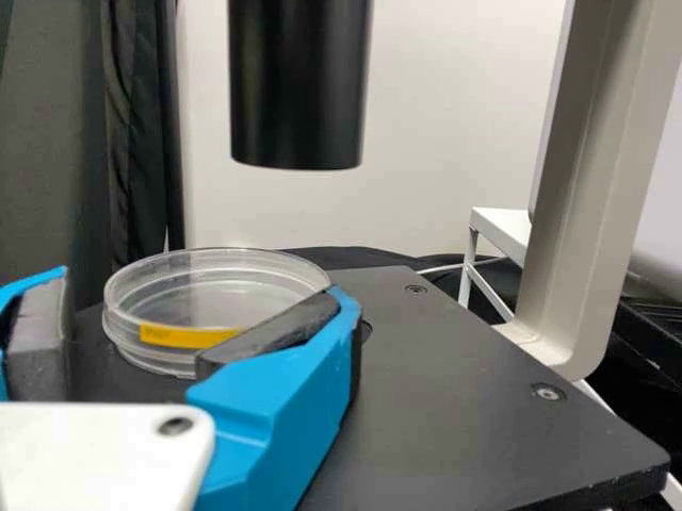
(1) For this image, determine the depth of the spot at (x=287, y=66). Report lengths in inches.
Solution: I'd say 5.6 inches.
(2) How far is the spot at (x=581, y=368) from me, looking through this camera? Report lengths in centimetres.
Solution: Depth: 21.8 centimetres.
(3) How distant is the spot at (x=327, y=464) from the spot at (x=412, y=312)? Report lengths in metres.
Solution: Around 0.104 metres, point to point.
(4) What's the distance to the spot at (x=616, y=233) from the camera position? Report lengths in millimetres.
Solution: That's 201 millimetres.
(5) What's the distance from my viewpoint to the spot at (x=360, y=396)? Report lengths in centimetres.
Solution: The camera is 16.6 centimetres from the spot at (x=360, y=396).
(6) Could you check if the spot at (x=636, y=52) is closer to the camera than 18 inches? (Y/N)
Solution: Y
